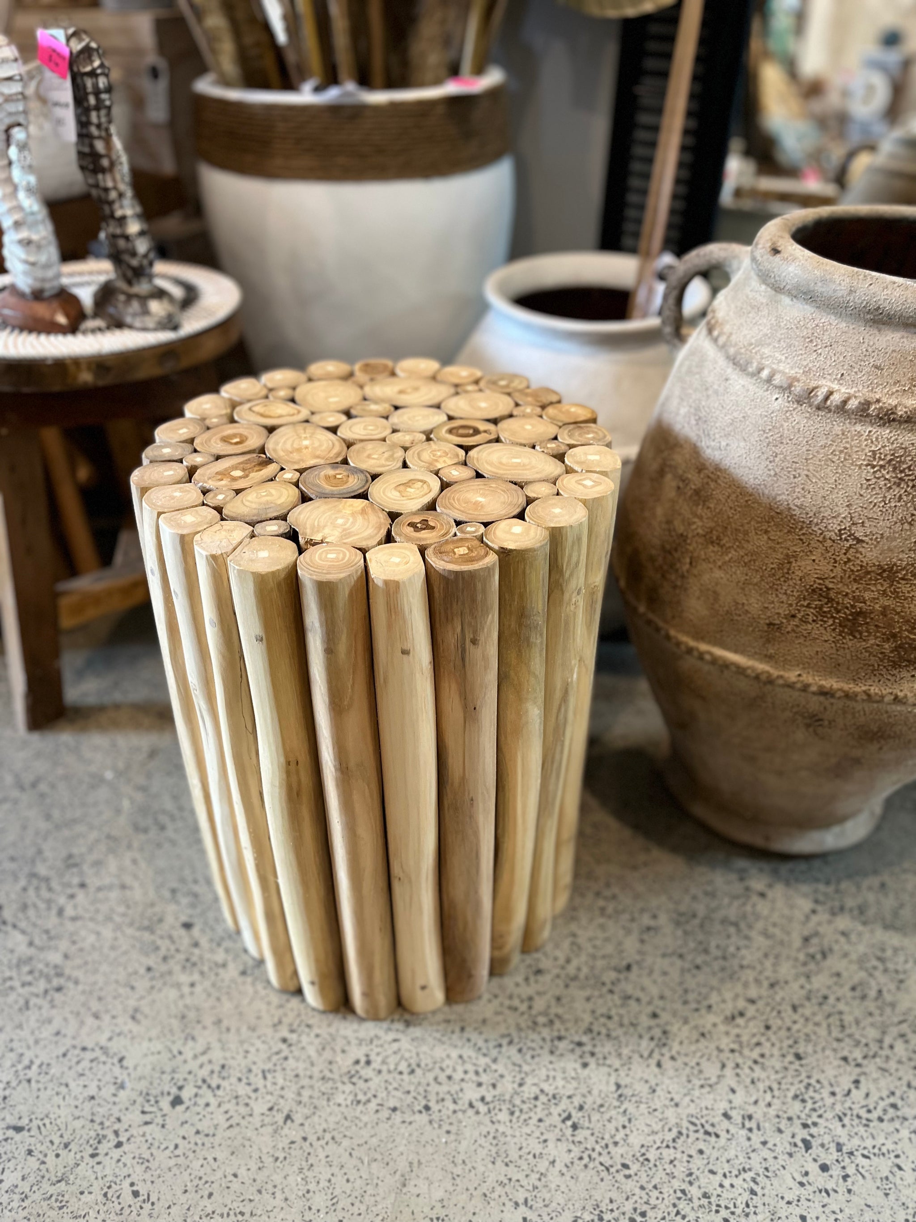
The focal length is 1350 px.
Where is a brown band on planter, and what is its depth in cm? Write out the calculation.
Pixel: (353, 136)
Edge pixels: (197, 138), (507, 134)
Apparent size = √((507 - 197)² + (138 - 134)²) = 310 px
Actual size ≈ 36.6 cm
Depth = focal length · actual size / apparent size = 1350 · 36.6 / 310 = 159.4 cm
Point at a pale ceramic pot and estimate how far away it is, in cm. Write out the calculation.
Pixel: (353, 223)
Edge pixels: (201, 186), (505, 257)
Apparent size = √((505 - 201)² + (257 - 186)²) = 312 px
Actual size ≈ 38.4 cm
Depth = focal length · actual size / apparent size = 1350 · 38.4 / 312 = 166.2 cm
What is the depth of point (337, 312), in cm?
170.2
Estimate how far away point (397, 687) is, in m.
1.045
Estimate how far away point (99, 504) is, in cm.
189.4
